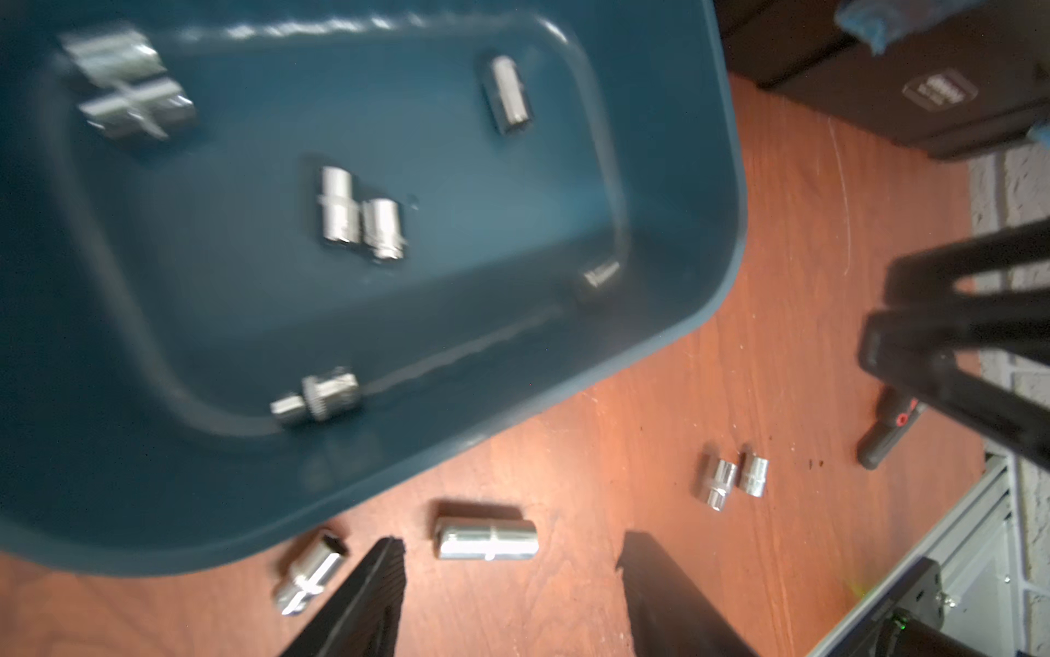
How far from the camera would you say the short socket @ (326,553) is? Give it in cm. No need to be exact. Close to 14 cm.
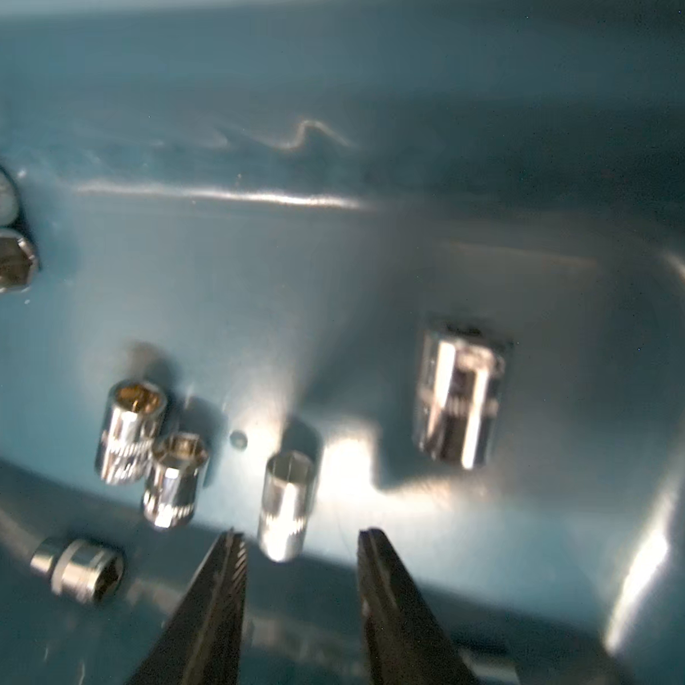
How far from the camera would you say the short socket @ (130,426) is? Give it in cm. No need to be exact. Close to 11 cm.
